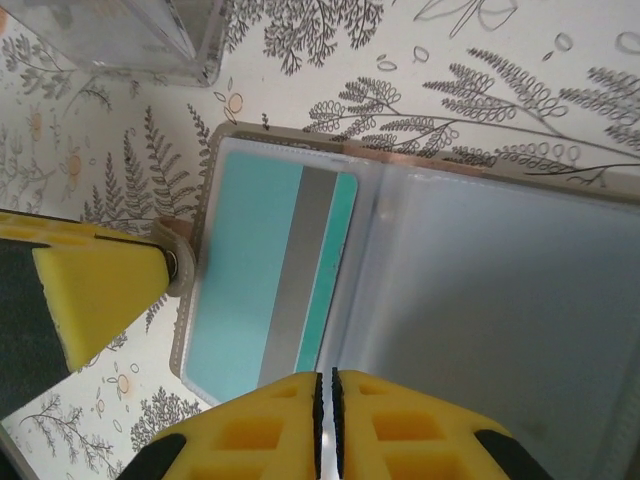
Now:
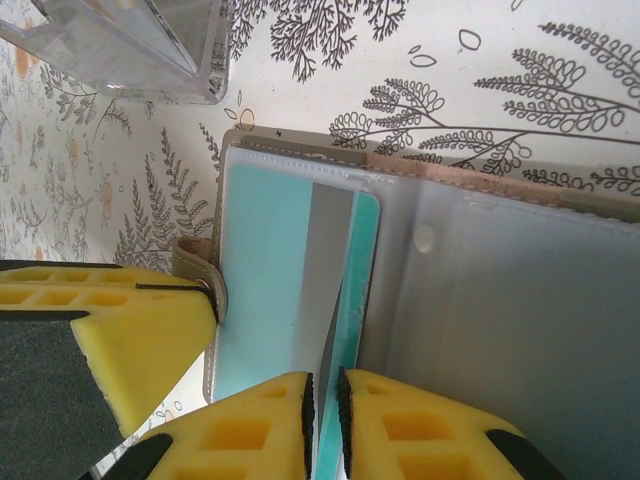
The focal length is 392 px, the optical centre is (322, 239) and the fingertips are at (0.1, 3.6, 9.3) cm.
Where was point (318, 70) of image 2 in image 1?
[303, 66]
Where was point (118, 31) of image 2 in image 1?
[138, 9]
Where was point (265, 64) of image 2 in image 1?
[257, 58]
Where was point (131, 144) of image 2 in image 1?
[109, 120]
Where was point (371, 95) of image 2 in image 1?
[346, 88]
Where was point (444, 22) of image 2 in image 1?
[404, 40]
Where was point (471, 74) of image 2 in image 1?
[421, 78]
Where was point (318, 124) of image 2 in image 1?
[300, 109]
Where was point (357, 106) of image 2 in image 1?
[334, 96]
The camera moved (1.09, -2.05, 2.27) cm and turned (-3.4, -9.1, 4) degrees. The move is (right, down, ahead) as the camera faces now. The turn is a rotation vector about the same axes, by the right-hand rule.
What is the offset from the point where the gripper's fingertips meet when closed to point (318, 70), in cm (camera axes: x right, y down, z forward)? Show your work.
Match in image 1: (303, 66)
Lens distortion: small
Corrected for the turn = (303, 66) rotated by (3.4, 9.1, -4) degrees = (352, 37)
Shift in x = 352 − 318 = 34 px
Pixels from centre = 352 − 322 = 30 px
Depth = (focal length × move right − pixels from centre × move ahead) ÷ shift = (392 × 1.09 − 30 × 2.27) ÷ 34 = (427.28 − 68.1) ÷ 34 = 359.18 ÷ 34 = 10.6 cm
Right of the camera = (x − centre x) × depth ÷ focal length = (318 − 322) × 10.6 ÷ 392 = -0.1 cm
Down from the camera = (y − centre y) × depth ÷ focal length = (70 − 239) × 10.6 ÷ 392 = -4.6 cm
From the fingertips = (right, down, depth) − fingertips = (-0.1, -4.6, 10.6) − (0.1, 3.6, 9.3) = (-0.2, -8.2, 1.3) cm
Would closing now pinch that exact spot? no
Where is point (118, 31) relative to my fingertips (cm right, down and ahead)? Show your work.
Match in image 1: (138, 9)
Lens distortion: small
Corrected for the turn = (138, 9) rotated by (3.4, 9.1, -4) degrees = (189, 3)
Shift in x = 189 − 118 = 71 px
Pixels from centre = 189 − 322 = -133 px
Depth = (focal length × move right − pixels from centre × move ahead) ÷ shift = (392 × 1.09 − (-133) × 2.27) ÷ 71 = (427.28 − (-301.91)) ÷ 71 = 729.19 ÷ 71 = 10.3 cm
Right of the camera ≈ -5.5 cm
Down from the camera ≈ -5.6 cm
From the fingertips = (right, down, depth) − fingertips = (-5.5, -5.6, 10.3) − (0.1, 3.6, 9.3) = (-5.6, -9.2, 1.0) cm
Would closing now pinch that exact spot? no
